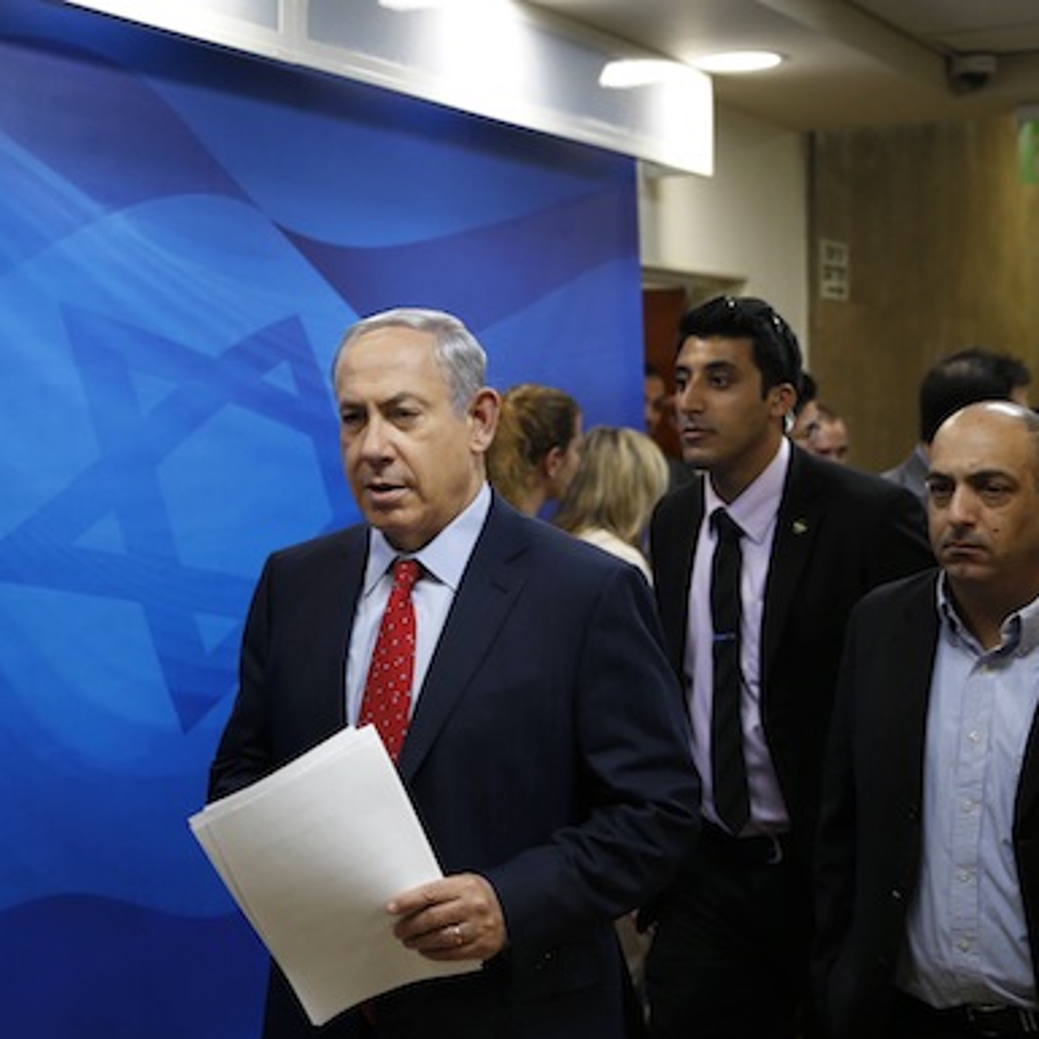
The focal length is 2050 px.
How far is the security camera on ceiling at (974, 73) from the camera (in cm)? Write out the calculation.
Endpoints: (945, 71), (997, 71)
Real size ~ 19.1 cm
Apparent size = 997 - 945 = 52 px
Depth = focal length * real size / apparent size = 2050 * 19.1 / 52 = 753.0 cm
